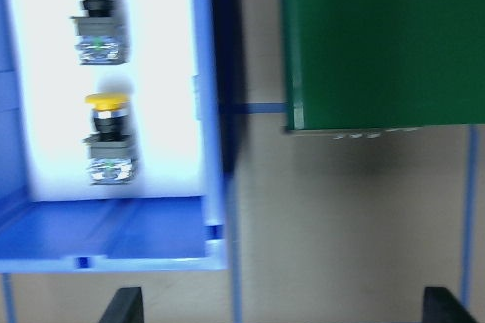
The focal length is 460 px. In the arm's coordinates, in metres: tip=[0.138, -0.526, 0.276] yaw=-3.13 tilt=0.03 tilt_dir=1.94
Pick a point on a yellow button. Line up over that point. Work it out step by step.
Yellow button: at (107, 133)
Going straight down, the gripper lands at: (262, 150)
Error right in the picture ≈ -0.138 m
Error up in the picture ≈ 0.024 m
Picture right, in the arm's axes = (cos(yaw), sin(yaw)) = (cos(-3.13), sin(-3.13)) = (-1.000, -0.012)
Picture up, in the arm's axes = (-sin(yaw), cos(yaw)) = (0.012, -1.000)
Move = error right · picture right + error up · picture up = -0.138 · (-1.000, -0.012) + 0.024 · (0.012, -1.000) = (0.138, -0.022) m
New position = tip + move = (0.138, -0.526) + (0.138, -0.022) = (0.276, -0.548) m
Length of the move = √(0.138² + (-0.022)²) = 0.140 m
Lined up before moving (within 0.02 m)? 0.140 ≥ 0.02, so no
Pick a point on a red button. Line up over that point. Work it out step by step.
Red button: at (94, 2)
Going straight down, the gripper lands at: (262, 150)
Error right in the picture ≈ -0.140 m
Error up in the picture ≈ 0.136 m
Picture right, in the arm's axes = (cos(yaw), sin(yaw)) = (cos(-3.13), sin(-3.13)) = (-1.000, -0.012)
Picture up, in the arm's axes = (-sin(yaw), cos(yaw)) = (0.012, -1.000)
Move = error right · picture right + error up · picture up = -0.140 · (-1.000, -0.012) + 0.136 · (0.012, -1.000) = (0.142, -0.134) m
New position = tip + move = (0.138, -0.526) + (0.142, -0.134) = (0.280, -0.660) m
Length of the move = √(0.142² + (-0.134)²) = 0.195 m
Lined up before moving (within 0.02 m)? 0.195 ≥ 0.02, so no
